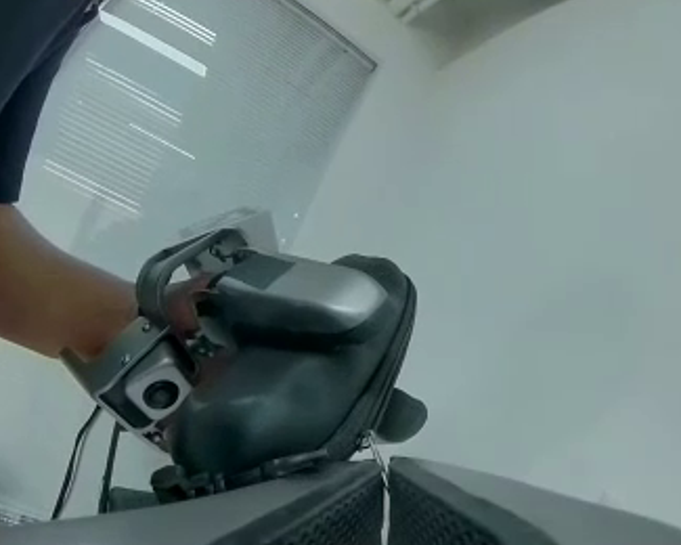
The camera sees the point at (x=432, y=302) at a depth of 82.6 cm.
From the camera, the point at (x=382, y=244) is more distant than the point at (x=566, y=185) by 59.4 cm.
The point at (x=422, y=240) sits 100.3 cm from the camera.
